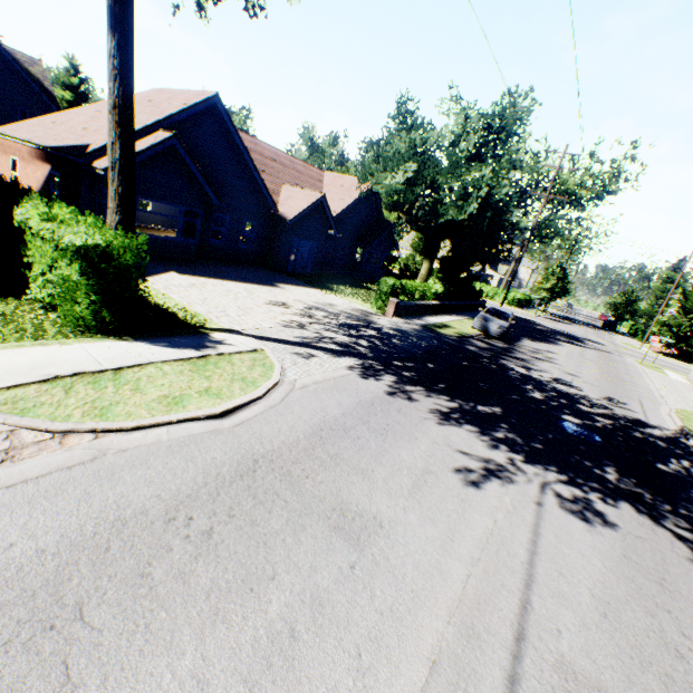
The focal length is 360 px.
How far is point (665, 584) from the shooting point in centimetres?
516

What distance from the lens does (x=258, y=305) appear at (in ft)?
45.4

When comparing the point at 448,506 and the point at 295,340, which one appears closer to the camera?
the point at 448,506

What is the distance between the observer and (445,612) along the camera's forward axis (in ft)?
12.5

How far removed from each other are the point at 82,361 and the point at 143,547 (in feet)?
14.2

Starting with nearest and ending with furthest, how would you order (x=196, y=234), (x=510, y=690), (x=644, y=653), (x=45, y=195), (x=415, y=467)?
(x=510, y=690), (x=644, y=653), (x=415, y=467), (x=45, y=195), (x=196, y=234)

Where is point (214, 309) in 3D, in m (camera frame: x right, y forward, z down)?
(-4.34, 11.82, -1.21)

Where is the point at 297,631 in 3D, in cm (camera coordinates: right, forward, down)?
(-45, 325, 261)

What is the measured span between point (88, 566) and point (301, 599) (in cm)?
202

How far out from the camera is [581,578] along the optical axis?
4817 mm

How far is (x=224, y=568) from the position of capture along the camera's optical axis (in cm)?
362

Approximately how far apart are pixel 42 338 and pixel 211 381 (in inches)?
133

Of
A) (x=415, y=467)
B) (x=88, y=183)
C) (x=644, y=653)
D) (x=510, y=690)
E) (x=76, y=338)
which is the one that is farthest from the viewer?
(x=88, y=183)

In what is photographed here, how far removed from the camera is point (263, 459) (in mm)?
5413

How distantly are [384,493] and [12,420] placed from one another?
16.8 feet

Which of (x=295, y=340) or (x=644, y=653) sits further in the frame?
(x=295, y=340)

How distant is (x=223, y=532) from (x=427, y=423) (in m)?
5.14

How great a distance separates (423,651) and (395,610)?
1.35 ft

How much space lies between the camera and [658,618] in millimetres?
4521

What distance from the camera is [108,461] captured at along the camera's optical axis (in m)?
4.54

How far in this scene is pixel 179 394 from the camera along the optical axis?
20.6 ft

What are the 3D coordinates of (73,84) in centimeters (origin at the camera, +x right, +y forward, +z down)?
(-3931, 5195, -3769)

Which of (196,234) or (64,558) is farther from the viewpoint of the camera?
(196,234)
